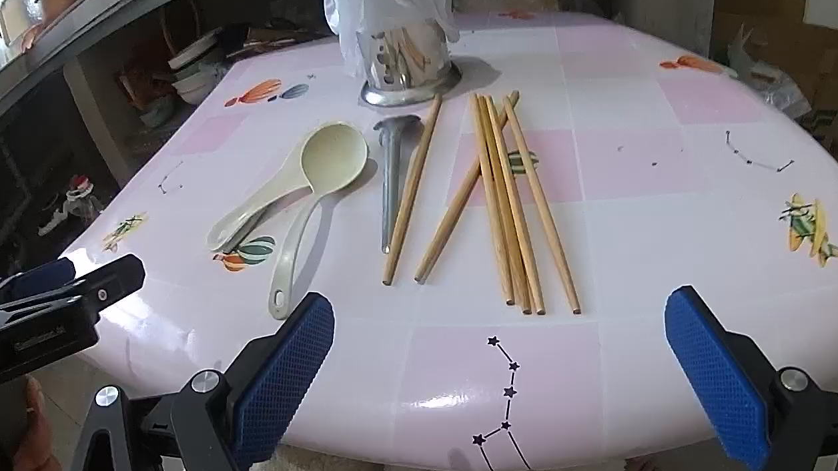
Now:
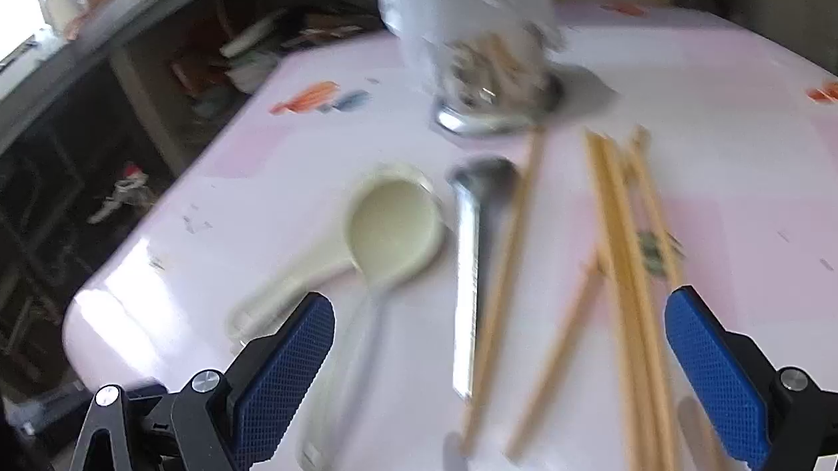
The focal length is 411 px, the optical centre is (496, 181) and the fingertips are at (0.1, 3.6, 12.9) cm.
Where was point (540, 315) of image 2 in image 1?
[438, 202]
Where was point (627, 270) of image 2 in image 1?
[498, 172]
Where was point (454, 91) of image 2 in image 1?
[377, 73]
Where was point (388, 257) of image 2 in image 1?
[331, 176]
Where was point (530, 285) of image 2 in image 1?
[431, 186]
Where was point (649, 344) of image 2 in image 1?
[513, 211]
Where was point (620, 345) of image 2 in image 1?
[493, 212]
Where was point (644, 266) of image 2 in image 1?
[511, 169]
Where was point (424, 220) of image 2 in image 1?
[356, 150]
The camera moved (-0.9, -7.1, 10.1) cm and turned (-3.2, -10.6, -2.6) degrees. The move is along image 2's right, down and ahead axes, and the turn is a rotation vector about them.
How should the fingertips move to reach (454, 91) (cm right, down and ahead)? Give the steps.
Same point in image 1: (377, 73)
Lens distortion: too large to triangulate
Estimated depth ≈ 32.3 cm
Right of the camera ≈ -3.4 cm
Down from the camera ≈ -7.3 cm
From the fingertips = (right, down, depth) - fingertips = (-3.4, -7.3, 32.3) - (0.1, 3.6, 12.9) = (-3.5, -10.9, 19.4) cm
Is that point where the fingertips would close? no
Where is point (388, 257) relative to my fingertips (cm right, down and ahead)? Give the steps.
Same point in image 1: (331, 176)
Lens distortion: small
Corrected for the turn = (331, 176) rotated by (3.2, 10.6, 2.6) degrees = (415, 148)
Shift in y = 148 - 257 = -109 px
Pixels from centre = 148 - 181 = -33 px
Depth = (focal length · move down - pixels from centre · move ahead) / shift = (411 · (-7.1) - (-33) · 10.1) / (-109) = (-2918.1 - (-333.3)) / (-109) = -2584.8 / (-109) = 23.7 cm
Right of the camera ≈ -6.5 cm
Down from the camera ≈ 4.5 cm
From the fingertips = (right, down, depth) - fingertips = (-6.5, 4.5, 23.7) - (0.1, 3.6, 12.9) = (-6.6, 0.9, 10.8) cm
Is that point where the fingertips would close? no
